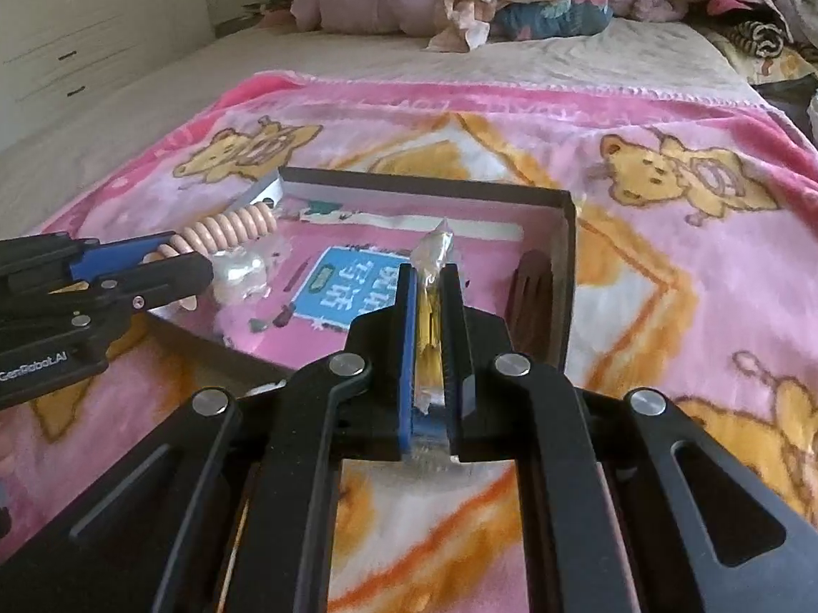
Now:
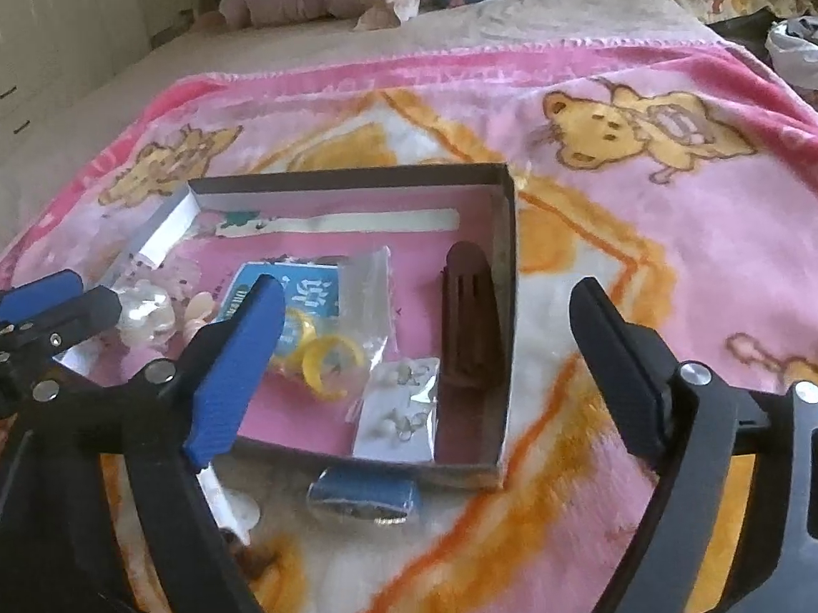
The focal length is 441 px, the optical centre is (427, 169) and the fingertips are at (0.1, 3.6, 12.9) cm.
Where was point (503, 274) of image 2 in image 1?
[558, 281]
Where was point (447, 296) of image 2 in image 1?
[514, 293]
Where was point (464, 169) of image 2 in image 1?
[532, 191]
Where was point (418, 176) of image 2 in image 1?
[491, 192]
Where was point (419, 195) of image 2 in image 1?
[490, 208]
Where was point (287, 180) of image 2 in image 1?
[370, 180]
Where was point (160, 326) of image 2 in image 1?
[252, 288]
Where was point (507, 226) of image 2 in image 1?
[565, 243]
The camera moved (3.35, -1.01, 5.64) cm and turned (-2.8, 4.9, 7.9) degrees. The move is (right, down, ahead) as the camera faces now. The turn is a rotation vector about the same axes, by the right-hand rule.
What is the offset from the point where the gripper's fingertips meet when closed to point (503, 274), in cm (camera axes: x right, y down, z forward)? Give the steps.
In image 1: (558, 281)
Lens distortion: too large to triangulate
Depth by eye ≈ 27.2 cm
Right of the camera ≈ 4.8 cm
Down from the camera ≈ 6.7 cm
Offset = (right, down, depth) − fingertips = (4.8, 6.7, 27.2) − (0.1, 3.6, 12.9) = (4.7, 3.1, 14.3) cm
If I closed now, would that point be between the fingertips? no
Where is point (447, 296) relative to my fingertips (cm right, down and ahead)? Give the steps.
In image 1: (514, 293)
Lens distortion: too large to triangulate
Depth by eye ≈ 25.4 cm
Right of the camera ≈ 1.2 cm
Down from the camera ≈ 7.6 cm
Offset = (right, down, depth) − fingertips = (1.2, 7.6, 25.4) − (0.1, 3.6, 12.9) = (1.1, 4.0, 12.5) cm
If I closed now, would that point be between the fingertips? no
